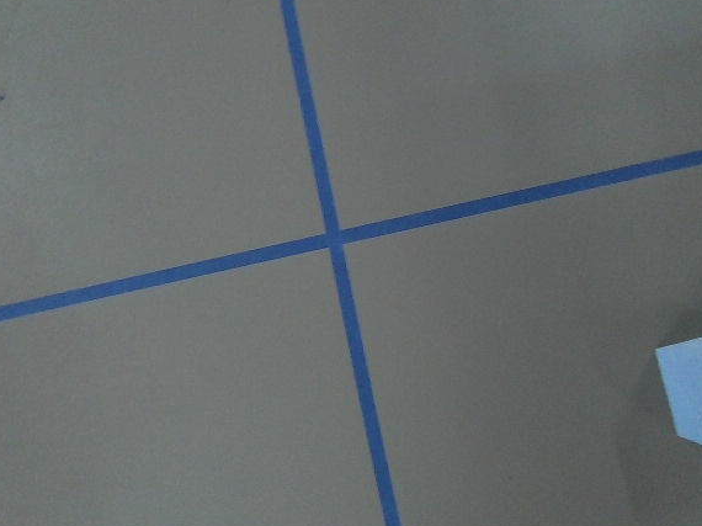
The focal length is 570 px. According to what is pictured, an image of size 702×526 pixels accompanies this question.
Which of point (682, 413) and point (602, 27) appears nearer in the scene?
point (682, 413)

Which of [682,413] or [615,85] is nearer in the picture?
[682,413]

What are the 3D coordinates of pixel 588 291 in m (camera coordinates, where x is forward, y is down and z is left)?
(0.400, 0.020, -0.165)

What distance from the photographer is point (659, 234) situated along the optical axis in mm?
403

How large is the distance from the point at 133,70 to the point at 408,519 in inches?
14.64

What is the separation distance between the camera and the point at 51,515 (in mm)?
391

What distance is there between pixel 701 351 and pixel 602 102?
18.1cm

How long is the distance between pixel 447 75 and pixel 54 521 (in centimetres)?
41.6

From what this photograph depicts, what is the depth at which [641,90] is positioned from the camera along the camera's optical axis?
41.0 centimetres

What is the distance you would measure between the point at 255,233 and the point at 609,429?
0.279m

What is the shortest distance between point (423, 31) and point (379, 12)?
0.034 metres

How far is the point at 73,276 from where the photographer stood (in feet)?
1.321

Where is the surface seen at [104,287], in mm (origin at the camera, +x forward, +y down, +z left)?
(402, 17, 175)

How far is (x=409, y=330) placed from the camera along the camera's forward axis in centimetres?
39.9

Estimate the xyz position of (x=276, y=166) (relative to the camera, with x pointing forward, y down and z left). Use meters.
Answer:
(0.408, -0.069, 0.053)

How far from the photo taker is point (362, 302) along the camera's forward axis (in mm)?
401

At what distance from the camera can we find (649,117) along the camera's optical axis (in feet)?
1.340

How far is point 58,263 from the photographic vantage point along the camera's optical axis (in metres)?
0.403

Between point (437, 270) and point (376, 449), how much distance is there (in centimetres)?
13.0

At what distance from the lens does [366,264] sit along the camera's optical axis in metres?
0.403
